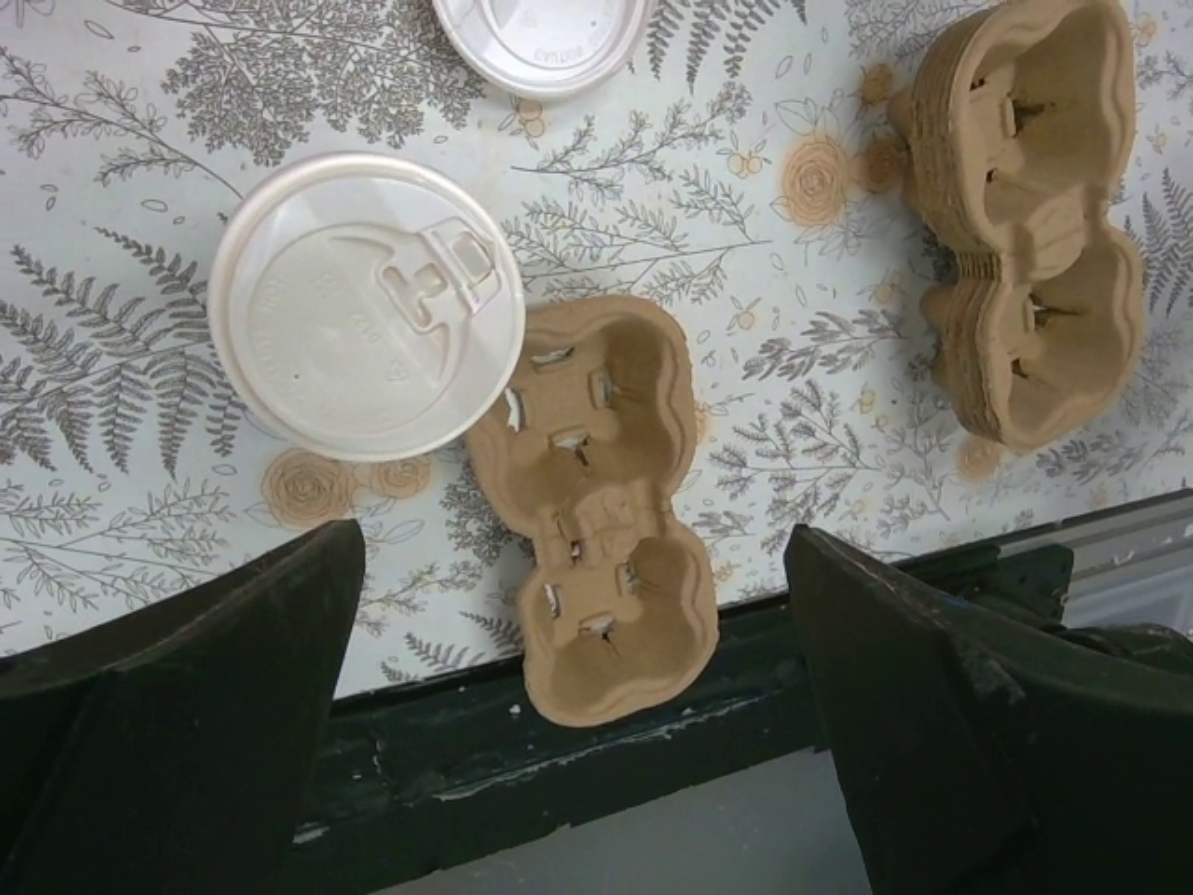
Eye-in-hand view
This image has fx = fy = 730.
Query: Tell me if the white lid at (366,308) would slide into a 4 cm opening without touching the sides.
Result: Nope
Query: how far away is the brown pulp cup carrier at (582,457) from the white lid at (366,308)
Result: Around 0.169 m.
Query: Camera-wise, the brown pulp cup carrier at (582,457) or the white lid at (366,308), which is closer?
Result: I'd say the white lid.
